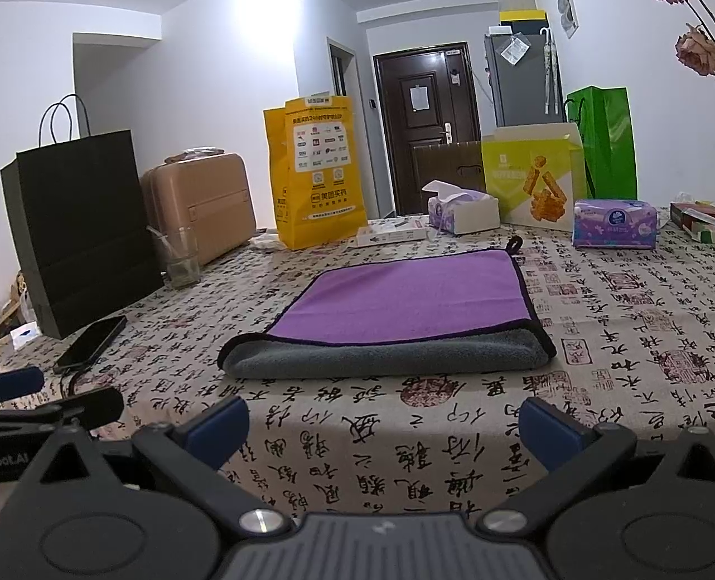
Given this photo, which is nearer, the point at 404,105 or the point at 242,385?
the point at 242,385

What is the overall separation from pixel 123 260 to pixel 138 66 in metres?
3.686

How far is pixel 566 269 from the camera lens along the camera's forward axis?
0.498 meters

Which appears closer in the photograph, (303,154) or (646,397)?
(646,397)

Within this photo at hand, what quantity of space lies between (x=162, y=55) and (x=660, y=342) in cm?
413.1

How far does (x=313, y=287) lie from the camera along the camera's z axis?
22.98 inches

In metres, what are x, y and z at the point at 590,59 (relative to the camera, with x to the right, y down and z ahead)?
(1.227, -1.262, 1.719)

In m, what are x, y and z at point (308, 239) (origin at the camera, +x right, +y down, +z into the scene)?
(-0.103, -0.105, 0.858)

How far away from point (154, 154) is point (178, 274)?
11.004 ft

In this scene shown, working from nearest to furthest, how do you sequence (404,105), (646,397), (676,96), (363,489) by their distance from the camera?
(646,397) < (363,489) < (676,96) < (404,105)

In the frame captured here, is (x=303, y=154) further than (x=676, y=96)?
No

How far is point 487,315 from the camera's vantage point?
0.405m

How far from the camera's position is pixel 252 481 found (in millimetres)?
328

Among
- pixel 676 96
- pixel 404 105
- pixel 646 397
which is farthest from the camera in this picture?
pixel 404 105

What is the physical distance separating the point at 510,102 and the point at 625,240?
9.610 ft

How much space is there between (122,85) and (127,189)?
3.724 m

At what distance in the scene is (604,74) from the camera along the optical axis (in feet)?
5.108

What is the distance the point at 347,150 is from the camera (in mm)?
829

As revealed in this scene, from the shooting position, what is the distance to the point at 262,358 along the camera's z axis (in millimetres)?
366

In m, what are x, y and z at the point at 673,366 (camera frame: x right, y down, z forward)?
(0.249, 0.060, 0.254)

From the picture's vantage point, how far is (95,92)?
11.101ft

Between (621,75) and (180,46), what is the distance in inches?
135.32

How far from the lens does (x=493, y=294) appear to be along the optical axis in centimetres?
45.2
